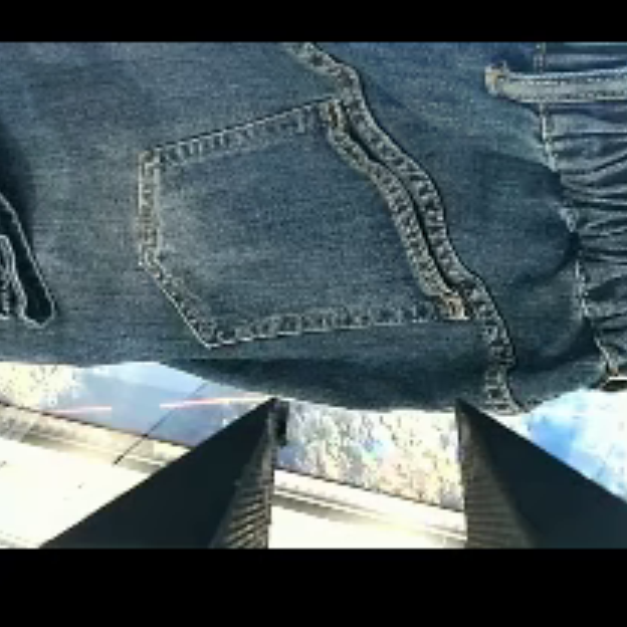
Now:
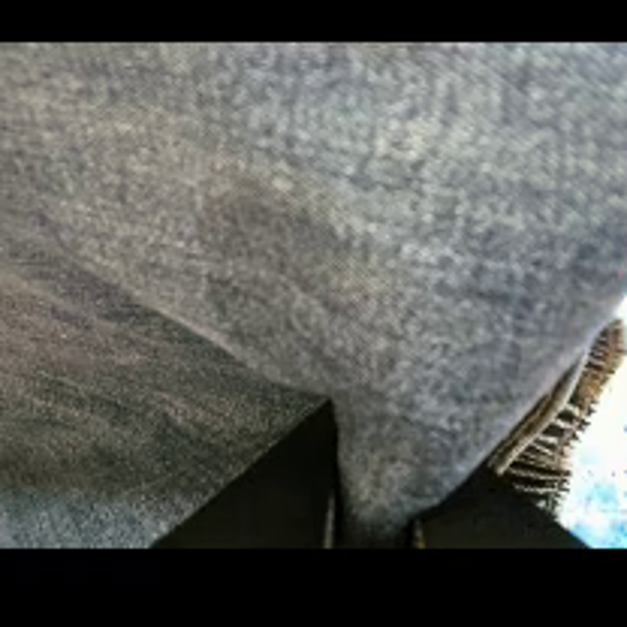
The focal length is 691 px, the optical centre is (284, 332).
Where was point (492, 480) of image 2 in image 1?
on the gripper
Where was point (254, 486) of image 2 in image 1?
on the gripper
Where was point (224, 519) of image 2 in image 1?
on the gripper
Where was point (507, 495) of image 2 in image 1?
on the gripper
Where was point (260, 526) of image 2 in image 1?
on the gripper
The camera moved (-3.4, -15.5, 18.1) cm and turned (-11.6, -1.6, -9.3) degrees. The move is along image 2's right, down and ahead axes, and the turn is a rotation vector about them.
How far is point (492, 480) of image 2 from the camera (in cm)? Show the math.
Same point in image 1: it moves with the camera, so can't triangulate
Depth by eye ≈ 11.9 cm
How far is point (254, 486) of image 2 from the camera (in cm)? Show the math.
Same point in image 1: it moves with the camera, so can't triangulate
Depth by eye ≈ 11.7 cm
